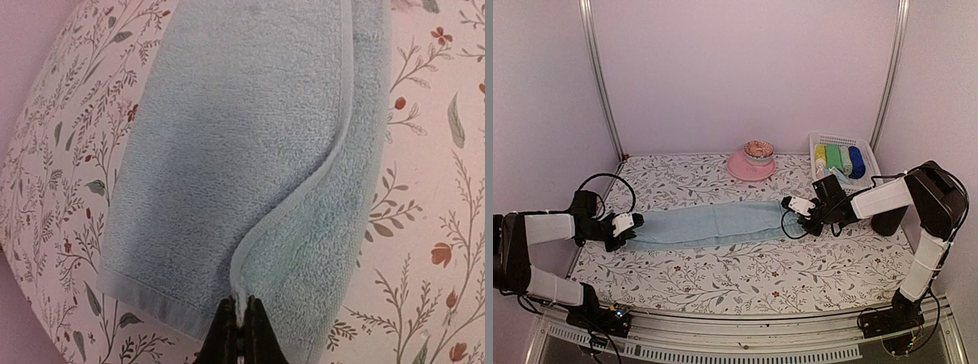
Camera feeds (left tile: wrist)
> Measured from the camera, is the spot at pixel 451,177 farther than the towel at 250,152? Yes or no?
No.
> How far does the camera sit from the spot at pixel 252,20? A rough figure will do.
16 centimetres.
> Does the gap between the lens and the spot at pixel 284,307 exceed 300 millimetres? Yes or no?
No.
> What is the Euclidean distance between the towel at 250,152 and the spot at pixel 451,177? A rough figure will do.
11 centimetres.
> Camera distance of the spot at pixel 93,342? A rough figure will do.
17 centimetres.
